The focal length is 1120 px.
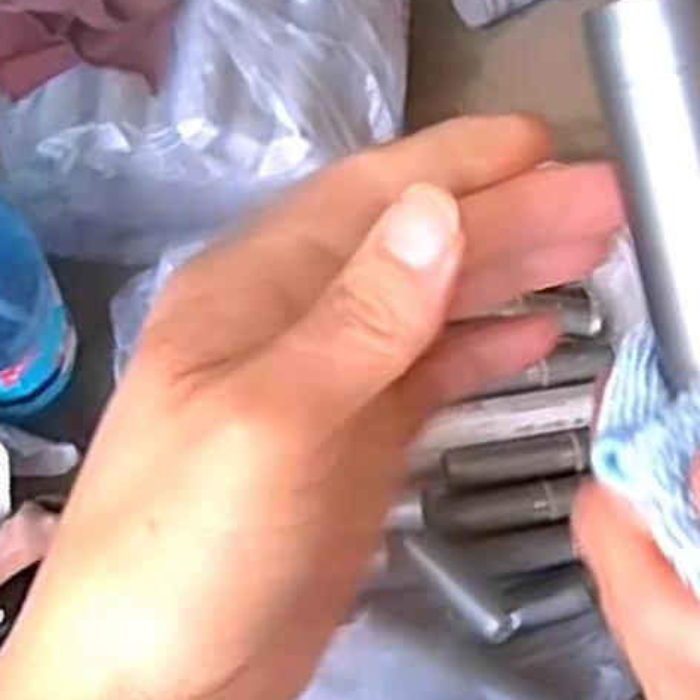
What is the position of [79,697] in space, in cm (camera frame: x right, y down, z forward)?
(-4.8, 6.1, 19.7)

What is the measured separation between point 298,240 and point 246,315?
0.065ft

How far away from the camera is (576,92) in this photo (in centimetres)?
84.0

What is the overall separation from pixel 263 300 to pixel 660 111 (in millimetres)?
79

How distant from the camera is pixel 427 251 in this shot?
0.20 meters

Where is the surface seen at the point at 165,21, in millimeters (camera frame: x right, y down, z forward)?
(-110, -198, 651)

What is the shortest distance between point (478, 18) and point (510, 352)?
0.59 m

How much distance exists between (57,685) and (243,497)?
0.05m

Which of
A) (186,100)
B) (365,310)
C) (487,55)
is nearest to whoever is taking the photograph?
(365,310)

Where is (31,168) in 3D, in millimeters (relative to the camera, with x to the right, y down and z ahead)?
(-196, -112, 665)

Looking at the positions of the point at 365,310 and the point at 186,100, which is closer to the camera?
the point at 365,310

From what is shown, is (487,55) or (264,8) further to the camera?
(487,55)

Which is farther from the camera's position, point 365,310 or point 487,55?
point 487,55

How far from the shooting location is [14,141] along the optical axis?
0.67 meters

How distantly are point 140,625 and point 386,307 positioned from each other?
0.229 ft

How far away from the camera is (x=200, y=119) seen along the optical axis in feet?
2.13

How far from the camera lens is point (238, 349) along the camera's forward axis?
0.21 m

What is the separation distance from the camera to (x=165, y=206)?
0.70 m

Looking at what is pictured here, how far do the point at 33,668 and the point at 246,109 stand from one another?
1.671 feet

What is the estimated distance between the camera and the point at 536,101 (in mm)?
841

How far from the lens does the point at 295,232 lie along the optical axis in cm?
22.1

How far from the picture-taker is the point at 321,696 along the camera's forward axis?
63.9 centimetres

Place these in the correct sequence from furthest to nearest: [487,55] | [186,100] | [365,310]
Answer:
[487,55] → [186,100] → [365,310]
